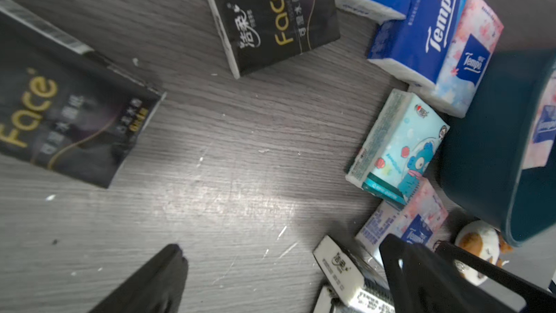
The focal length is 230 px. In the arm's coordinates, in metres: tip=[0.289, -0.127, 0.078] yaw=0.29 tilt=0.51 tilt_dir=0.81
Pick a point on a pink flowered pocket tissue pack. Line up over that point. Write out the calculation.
Pink flowered pocket tissue pack: pixel (449, 97)
Going straight down, the gripper lands at: (245, 188)
Offset right in the image ≈ 0.150 m
Offset up in the image ≈ 0.050 m
Image right, in the arm's axes = (cos(yaw), sin(yaw)) = (cos(0.29), sin(0.29)) = (0.958, 0.286)
Image up, in the arm's axes = (-sin(yaw), cos(yaw)) = (-0.286, 0.958)
Move = offset right × image right + offset up × image up = 0.150 × (0.958, 0.286) + 0.050 × (-0.286, 0.958) = (0.129, 0.091) m
New position = tip + move = (0.289, -0.127) + (0.129, 0.091) = (0.418, -0.036) m
Length of the move = √(0.129² + 0.091²) = 0.158 m
Lined up already (within 0.02 m)? 0.158 ≥ 0.02, so no
